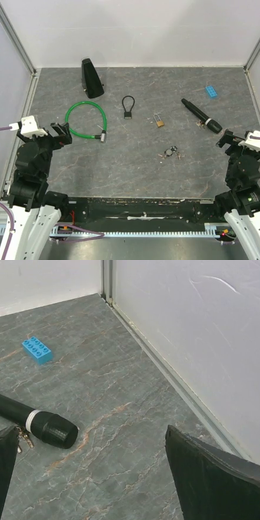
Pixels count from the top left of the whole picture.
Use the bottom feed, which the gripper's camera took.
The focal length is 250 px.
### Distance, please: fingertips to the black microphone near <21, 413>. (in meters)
~0.255 meters

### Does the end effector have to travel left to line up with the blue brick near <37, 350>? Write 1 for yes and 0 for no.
1

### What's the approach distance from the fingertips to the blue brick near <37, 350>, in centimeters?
~31.2 centimeters

